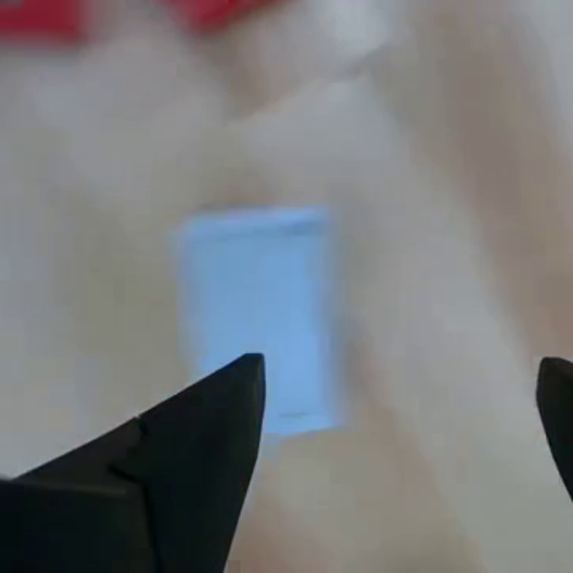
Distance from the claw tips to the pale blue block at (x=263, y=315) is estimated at 4 centimeters.
